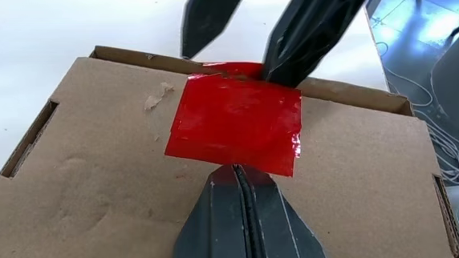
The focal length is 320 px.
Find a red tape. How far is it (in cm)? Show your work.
Position in the image: (241, 121)
Endpoints: (180, 103), (300, 124)
Span in the image = sqrt((300 - 180)^2 + (124 - 103)^2) = 122 px
Real span: about 4.5 cm
Depth = focal length * real span / span in the image = 320 * 4.5 / 122 = 11.8 cm
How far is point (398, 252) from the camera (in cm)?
9.4
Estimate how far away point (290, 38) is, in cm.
12.8
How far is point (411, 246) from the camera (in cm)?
9.6
